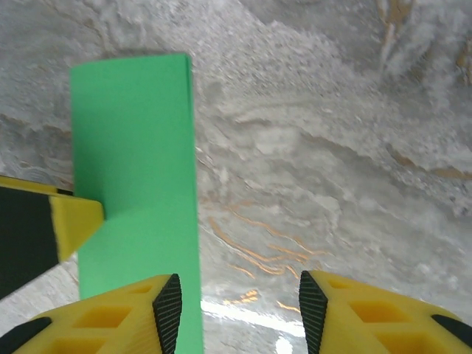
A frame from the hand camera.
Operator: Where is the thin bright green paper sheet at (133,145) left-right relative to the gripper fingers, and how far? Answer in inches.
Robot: Left 2.7 inches
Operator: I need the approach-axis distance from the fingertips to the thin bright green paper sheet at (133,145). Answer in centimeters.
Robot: 11.1 centimeters
